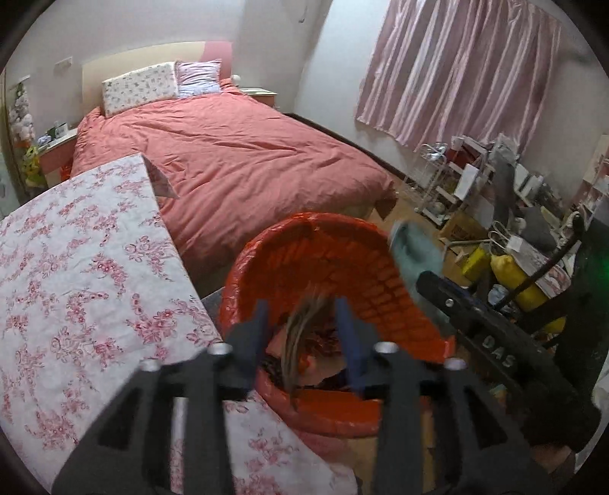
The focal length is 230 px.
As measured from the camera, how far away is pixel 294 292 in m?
0.390

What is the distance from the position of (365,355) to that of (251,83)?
2914 millimetres

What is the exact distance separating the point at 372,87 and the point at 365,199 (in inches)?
71.53

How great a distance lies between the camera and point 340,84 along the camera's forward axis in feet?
7.369

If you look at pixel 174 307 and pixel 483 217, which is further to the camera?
pixel 483 217

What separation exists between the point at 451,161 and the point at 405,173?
76.5 centimetres

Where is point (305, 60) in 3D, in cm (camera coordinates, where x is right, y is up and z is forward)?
(3.2, 245.8, 233.8)

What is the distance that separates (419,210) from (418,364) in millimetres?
2110

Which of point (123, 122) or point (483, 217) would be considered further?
point (483, 217)

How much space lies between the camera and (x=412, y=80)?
163.2 cm

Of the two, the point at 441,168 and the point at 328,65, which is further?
the point at 328,65

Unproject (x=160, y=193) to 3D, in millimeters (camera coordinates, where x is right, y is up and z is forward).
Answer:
(-322, 123, 446)

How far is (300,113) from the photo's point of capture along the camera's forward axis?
281.9 cm

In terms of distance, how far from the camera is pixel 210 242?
604 mm

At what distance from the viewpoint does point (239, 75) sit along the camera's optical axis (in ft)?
6.566

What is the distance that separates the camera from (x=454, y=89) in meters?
1.368

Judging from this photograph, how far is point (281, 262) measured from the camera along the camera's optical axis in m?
0.328
